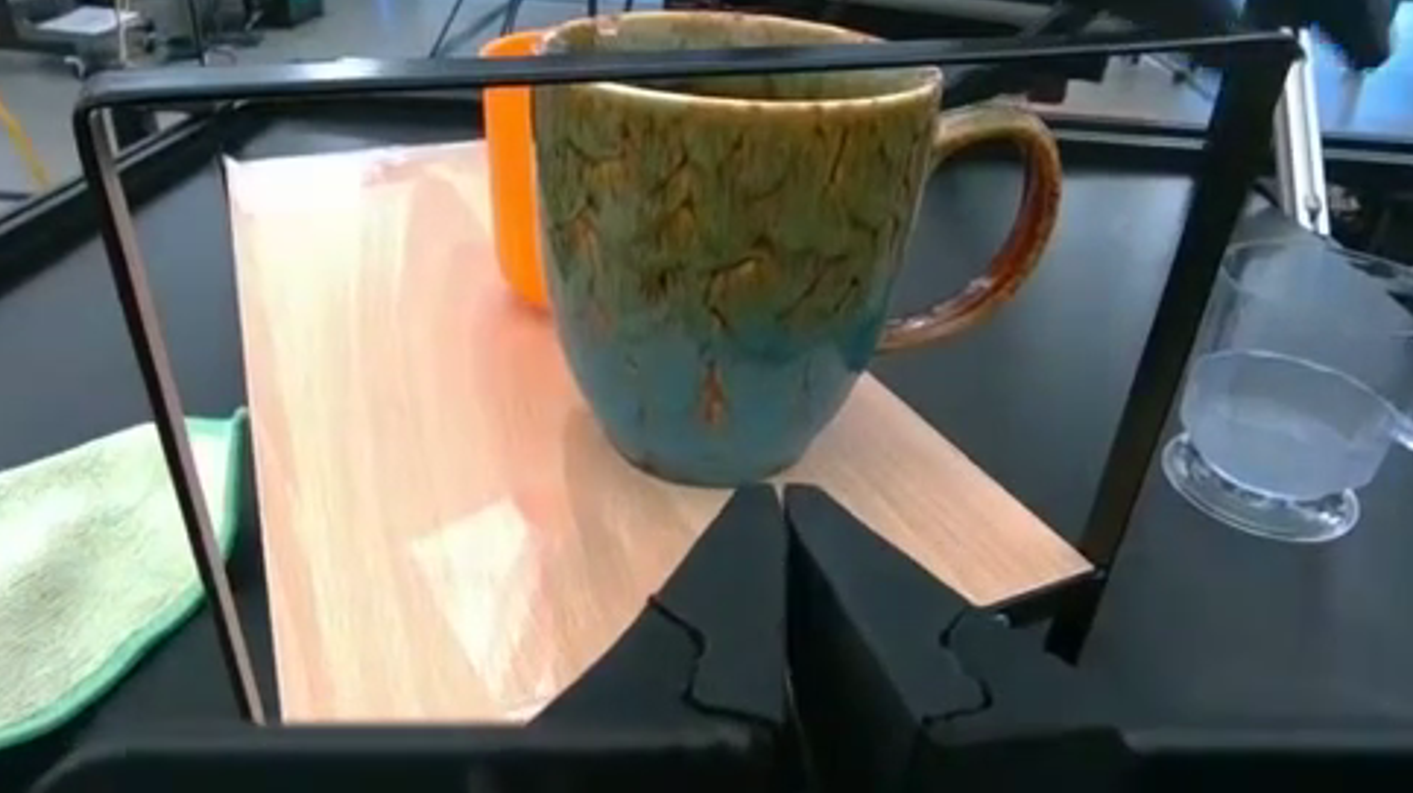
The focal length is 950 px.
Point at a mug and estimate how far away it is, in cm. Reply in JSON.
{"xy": [732, 244], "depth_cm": 21.5}
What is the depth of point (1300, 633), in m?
0.308
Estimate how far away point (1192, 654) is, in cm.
29.8
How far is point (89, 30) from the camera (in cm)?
351.5
